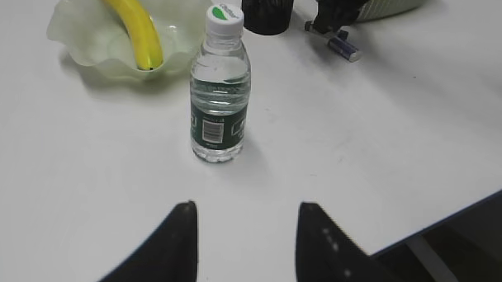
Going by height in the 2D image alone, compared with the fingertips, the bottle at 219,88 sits higher.
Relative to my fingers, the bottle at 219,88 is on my left.
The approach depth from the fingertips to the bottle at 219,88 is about 0.25 m.
